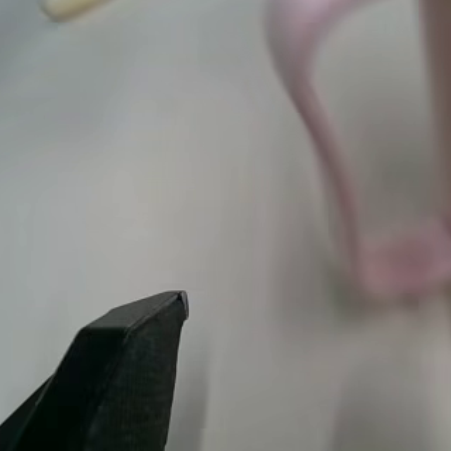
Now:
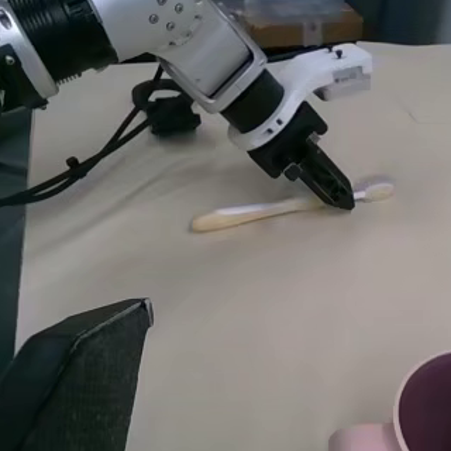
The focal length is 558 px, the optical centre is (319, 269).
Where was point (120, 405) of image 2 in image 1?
on the gripper
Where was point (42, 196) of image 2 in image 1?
out of view
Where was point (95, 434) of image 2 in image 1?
on the gripper
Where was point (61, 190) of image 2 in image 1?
out of view
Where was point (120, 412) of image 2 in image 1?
on the gripper
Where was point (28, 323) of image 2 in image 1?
out of view
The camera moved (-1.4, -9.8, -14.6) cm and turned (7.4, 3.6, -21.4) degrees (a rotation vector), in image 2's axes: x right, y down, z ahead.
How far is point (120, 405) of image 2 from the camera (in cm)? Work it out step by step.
Same point in image 1: it moves with the camera, so can't triangulate
Estimated depth ~ 8.6 cm
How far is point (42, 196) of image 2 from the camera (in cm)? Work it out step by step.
Same point in image 1: out of view, so can't triangulate
Estimated depth ~ 44.3 cm
